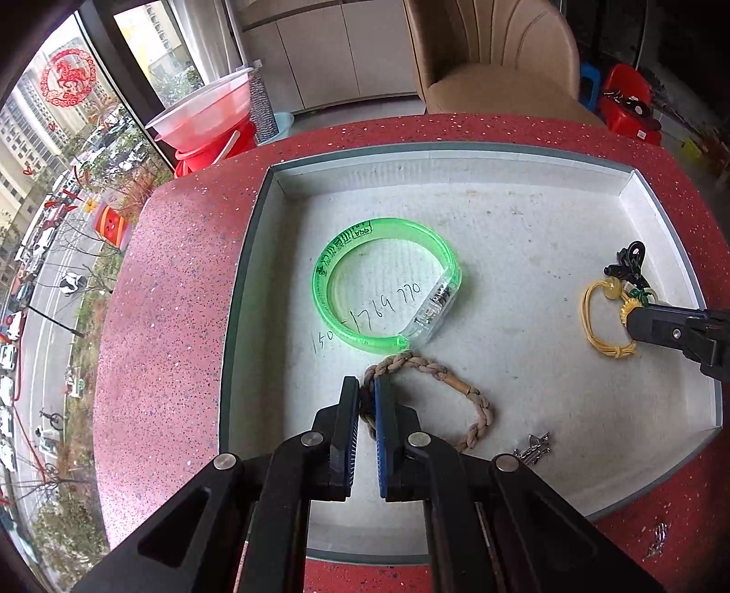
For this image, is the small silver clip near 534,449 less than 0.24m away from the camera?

yep

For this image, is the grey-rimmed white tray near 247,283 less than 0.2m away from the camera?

yep

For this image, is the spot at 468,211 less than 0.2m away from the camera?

yep

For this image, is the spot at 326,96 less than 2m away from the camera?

yep

